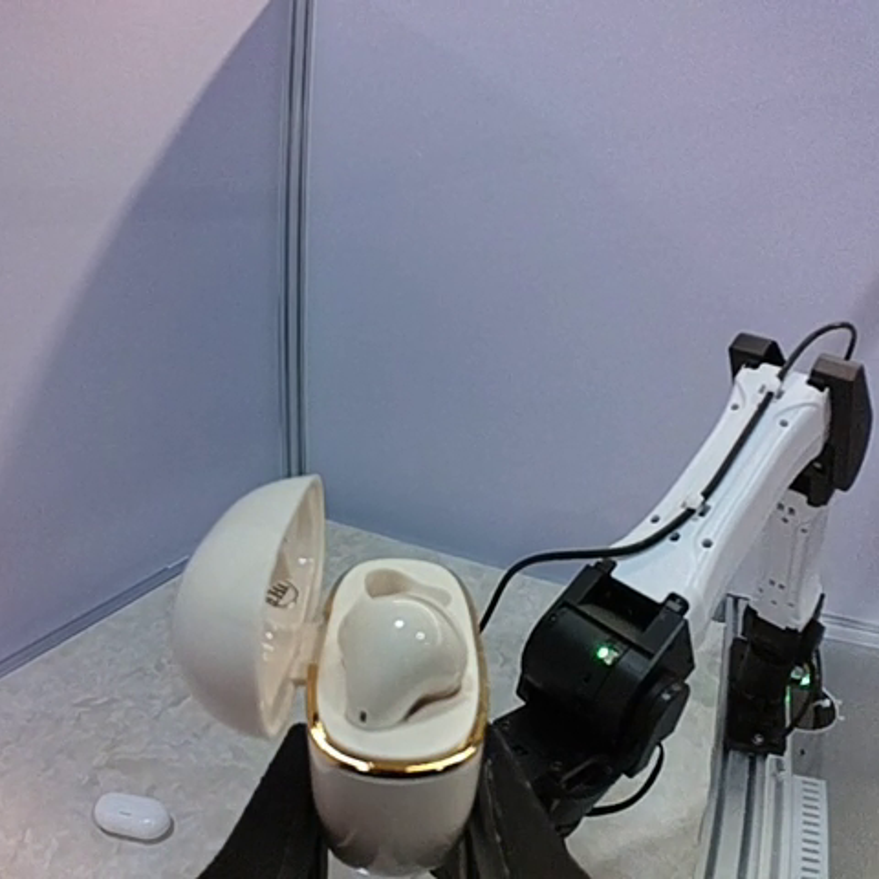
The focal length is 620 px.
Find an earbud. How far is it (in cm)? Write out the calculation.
Pixel: (401, 645)
Edge pixels: (345, 666), (466, 653)
Size in the image = sqrt((466 - 345)^2 + (666 - 653)^2) = 122 px
Actual size: about 1.4 cm
Distance from the camera = focal length * actual size / size in the image = 620 * 1.4 / 122 = 7.1 cm
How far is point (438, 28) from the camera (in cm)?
76.5
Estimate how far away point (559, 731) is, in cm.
28.7
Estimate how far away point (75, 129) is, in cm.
58.7
